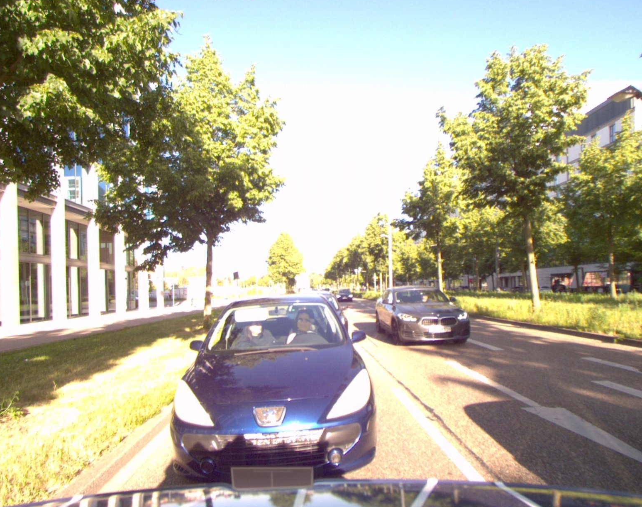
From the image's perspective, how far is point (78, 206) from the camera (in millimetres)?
23951

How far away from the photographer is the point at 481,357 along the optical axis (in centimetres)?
835

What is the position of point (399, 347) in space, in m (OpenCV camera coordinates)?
(2.05, 2.48, 9.83)

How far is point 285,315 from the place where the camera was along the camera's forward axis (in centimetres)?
434

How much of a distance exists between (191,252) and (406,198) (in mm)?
14277

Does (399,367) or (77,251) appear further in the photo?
(77,251)

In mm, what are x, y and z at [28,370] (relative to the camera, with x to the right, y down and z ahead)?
(-6254, 2485, 7569)

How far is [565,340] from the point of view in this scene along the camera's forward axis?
10554 mm

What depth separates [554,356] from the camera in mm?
8306

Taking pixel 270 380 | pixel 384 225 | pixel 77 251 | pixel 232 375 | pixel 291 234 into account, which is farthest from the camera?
pixel 291 234

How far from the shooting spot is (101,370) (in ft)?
24.8

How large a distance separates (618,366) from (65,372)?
11.0 meters

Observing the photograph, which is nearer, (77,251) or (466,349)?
(466,349)

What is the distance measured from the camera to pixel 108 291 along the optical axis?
99.3ft

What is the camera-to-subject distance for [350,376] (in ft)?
10.7

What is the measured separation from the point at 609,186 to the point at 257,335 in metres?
27.3

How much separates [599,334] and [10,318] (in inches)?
933

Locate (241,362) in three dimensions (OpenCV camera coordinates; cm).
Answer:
(-96, 131, 438)

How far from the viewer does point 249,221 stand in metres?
16.6

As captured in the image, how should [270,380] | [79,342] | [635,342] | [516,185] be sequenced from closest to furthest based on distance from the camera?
[270,380], [635,342], [79,342], [516,185]

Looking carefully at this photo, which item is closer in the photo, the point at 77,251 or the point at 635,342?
the point at 635,342

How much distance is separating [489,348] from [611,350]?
2.59 meters

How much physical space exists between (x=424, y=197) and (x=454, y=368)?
20.6 meters
